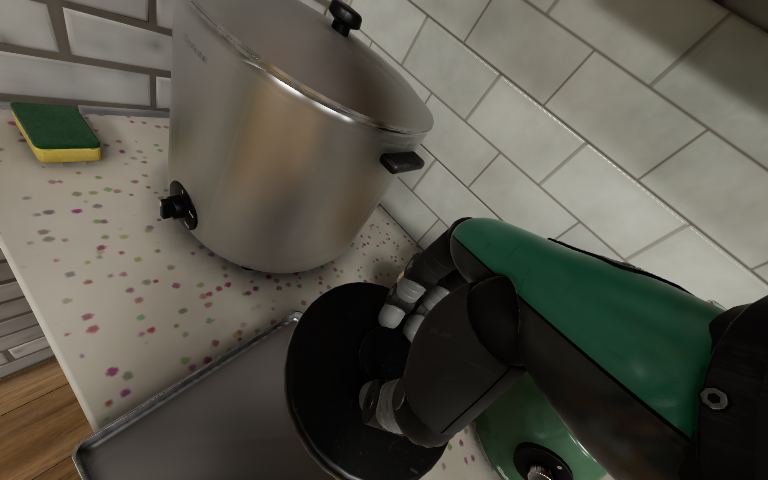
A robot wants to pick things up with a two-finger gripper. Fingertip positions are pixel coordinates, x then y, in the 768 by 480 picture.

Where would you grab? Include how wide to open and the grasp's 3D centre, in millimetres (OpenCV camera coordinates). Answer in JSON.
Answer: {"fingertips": [[11, 137], [101, 142]], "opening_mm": 87, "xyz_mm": [-483, -148, 403]}

